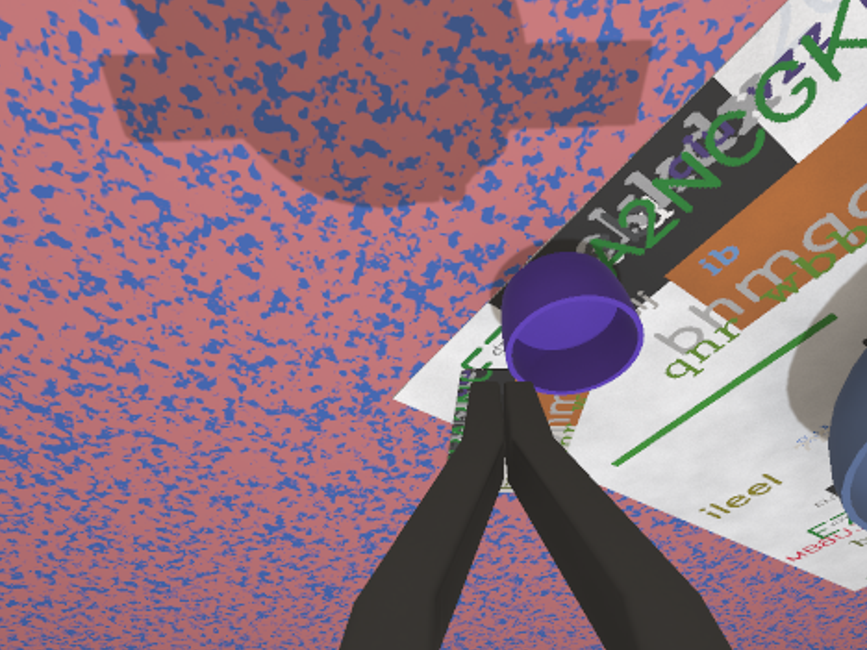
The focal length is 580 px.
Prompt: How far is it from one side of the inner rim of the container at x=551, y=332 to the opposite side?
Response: 1.6 inches

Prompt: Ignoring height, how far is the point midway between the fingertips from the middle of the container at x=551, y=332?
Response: 1.9 inches

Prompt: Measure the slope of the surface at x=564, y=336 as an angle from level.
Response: 0 deg

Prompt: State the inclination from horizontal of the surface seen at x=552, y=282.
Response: 88 deg

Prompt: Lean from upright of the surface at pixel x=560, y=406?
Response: 90 deg

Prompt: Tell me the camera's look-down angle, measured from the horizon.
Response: 48 deg

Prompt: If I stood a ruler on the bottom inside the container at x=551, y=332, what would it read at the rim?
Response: 0.7 inches

